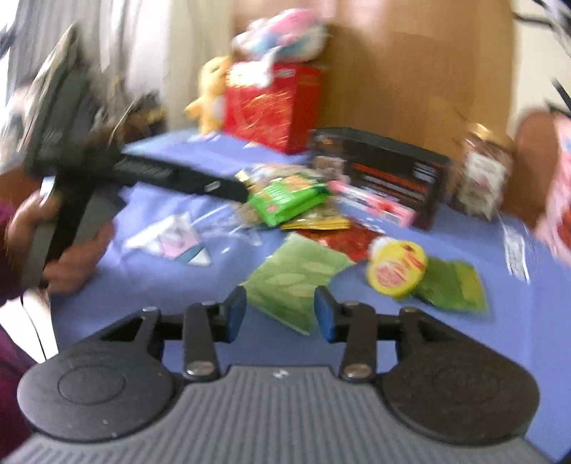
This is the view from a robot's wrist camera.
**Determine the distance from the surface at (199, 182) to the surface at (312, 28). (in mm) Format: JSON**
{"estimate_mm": 466}

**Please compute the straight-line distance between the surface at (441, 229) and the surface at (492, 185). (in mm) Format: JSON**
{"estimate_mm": 142}

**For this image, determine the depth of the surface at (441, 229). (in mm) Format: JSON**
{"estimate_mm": 308}

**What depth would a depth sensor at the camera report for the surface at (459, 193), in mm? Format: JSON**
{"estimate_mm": 362}

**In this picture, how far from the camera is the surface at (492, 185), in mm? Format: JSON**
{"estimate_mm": 318}

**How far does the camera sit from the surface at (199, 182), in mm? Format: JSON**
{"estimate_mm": 180}

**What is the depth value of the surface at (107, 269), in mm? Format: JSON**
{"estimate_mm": 211}

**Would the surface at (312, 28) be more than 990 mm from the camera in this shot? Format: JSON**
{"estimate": false}

